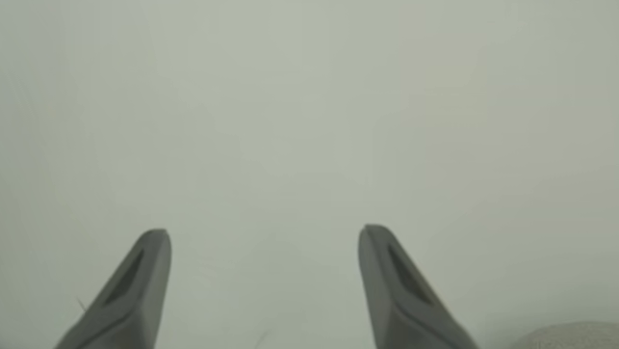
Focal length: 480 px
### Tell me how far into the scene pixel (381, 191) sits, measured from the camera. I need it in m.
0.511 m

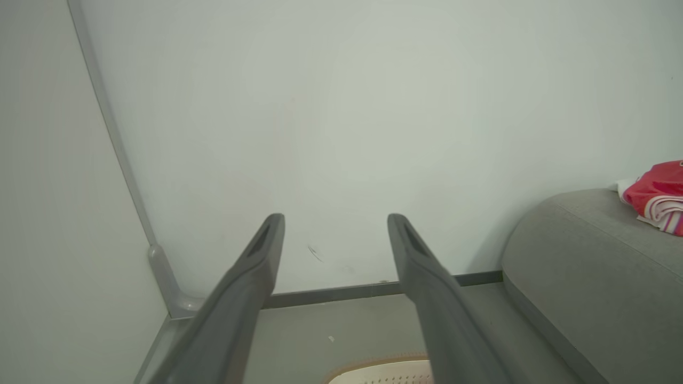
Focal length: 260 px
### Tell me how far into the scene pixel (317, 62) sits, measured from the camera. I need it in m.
0.472 m

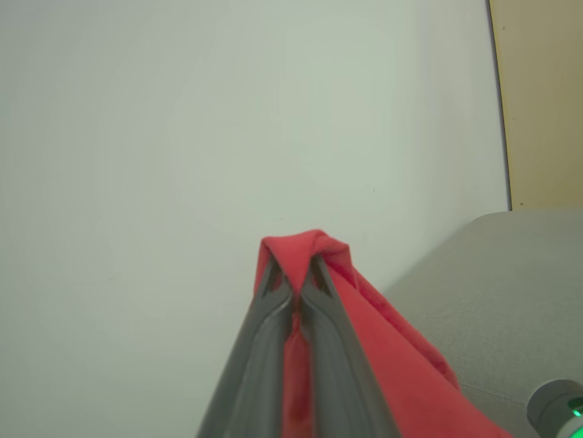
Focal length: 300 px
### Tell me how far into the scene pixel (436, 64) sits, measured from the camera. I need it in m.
0.986 m

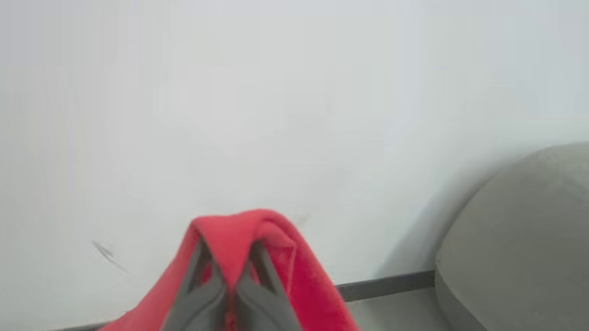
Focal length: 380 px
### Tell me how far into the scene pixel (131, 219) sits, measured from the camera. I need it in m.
0.437 m

